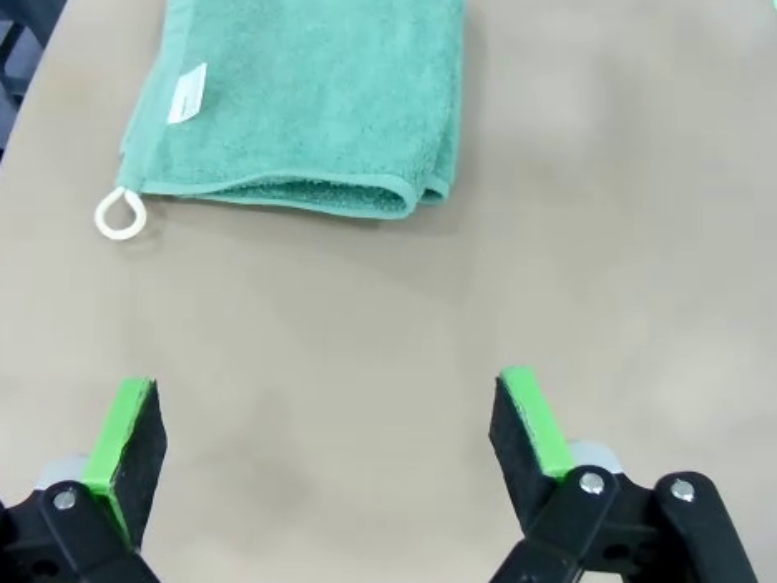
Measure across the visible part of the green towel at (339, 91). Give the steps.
Real span ~ 20.0 cm
Endpoints: (151, 71), (458, 104)
Span in pixels = sqrt((458 - 151)**2 + (104 - 71)**2) = 309 px
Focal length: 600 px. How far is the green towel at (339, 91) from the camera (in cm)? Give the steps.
Distance = focal length * real span / span in pixels = 600 * 20.0 / 309 = 38.8 cm
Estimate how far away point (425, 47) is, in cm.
38.1
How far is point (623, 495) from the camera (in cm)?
9.1
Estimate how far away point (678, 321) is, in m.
0.305
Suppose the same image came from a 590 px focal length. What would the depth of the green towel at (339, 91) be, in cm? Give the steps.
Distance = focal length * real span / span in pixels = 590 * 20.0 / 309 = 38.2 cm
